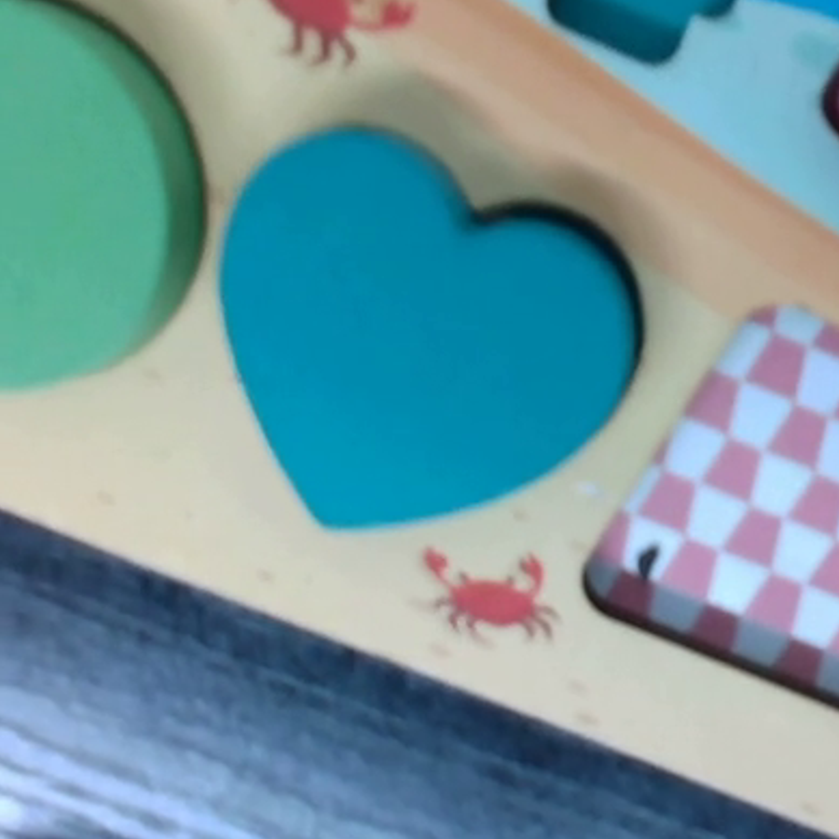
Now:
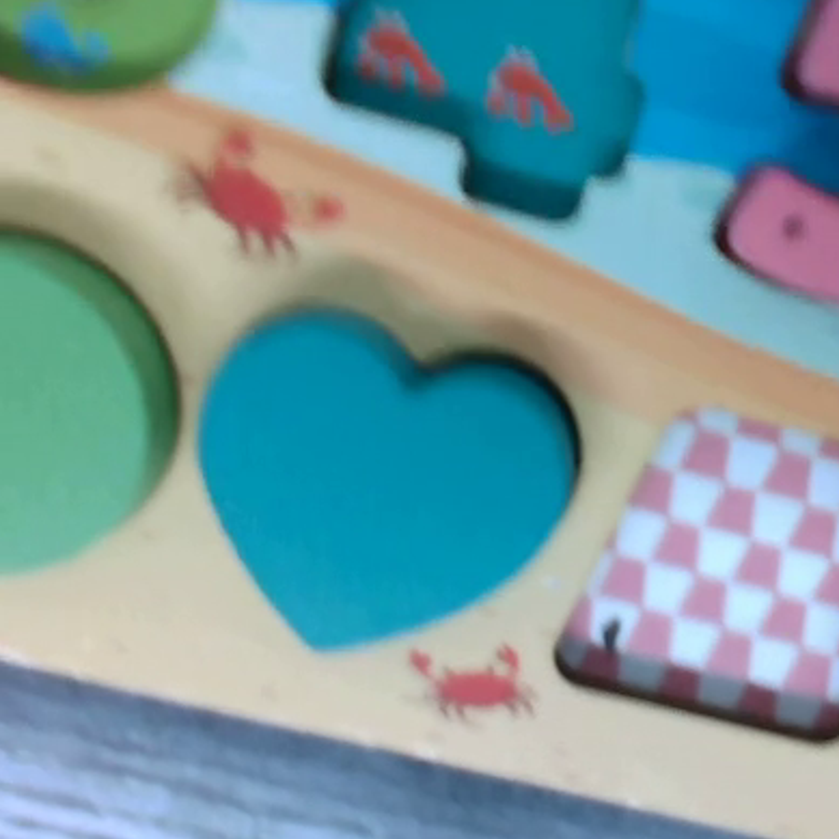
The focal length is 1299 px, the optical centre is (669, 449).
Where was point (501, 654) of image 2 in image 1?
[525, 566]
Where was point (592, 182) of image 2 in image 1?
[695, 22]
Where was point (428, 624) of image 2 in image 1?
[449, 516]
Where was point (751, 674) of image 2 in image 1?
[796, 628]
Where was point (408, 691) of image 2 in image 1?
[417, 594]
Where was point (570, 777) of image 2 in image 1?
[578, 717]
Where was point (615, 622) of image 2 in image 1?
[653, 548]
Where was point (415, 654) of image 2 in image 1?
[430, 552]
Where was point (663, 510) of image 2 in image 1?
[722, 424]
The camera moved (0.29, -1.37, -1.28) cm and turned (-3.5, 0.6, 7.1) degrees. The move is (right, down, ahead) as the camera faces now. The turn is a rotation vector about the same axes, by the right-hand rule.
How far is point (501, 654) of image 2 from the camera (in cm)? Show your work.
Same point in image 1: (525, 566)
Lens distortion: small
Without the rotation = (525, 566) rotated by (3.5, -0.6, -7.1) degrees = (522, 504)
Shift in y = 504 - 654 = -150 px
Pixels from centre = 504 - 449 = 55 px
Depth = (focal length × move down - pixels from centre × move ahead) / shift = (1299 × (-1.37) - 55 × (-1.28)) / (-150) = (-1779.63 - (-70.4)) / (-150) = -1709.23 / (-150) = 11.4 cm
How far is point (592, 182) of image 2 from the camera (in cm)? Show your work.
Same point in image 1: (695, 22)
Lens distortion: small
Without the rotation = (695, 22) rotated by (3.5, -0.6, -7.1) degrees = (623, -67)
Shift in y = -67 - 182 = -249 px
Pixels from centre = -67 - 449 = -516 px
Depth = (focal length × move down - pixels from centre × move ahead) / shift = (1299 × (-1.37) - (-516) × (-1.28)) / (-249) = (-1779.63 - 660.48) / (-249) = -2440.11 / (-249) = 9.8 cm
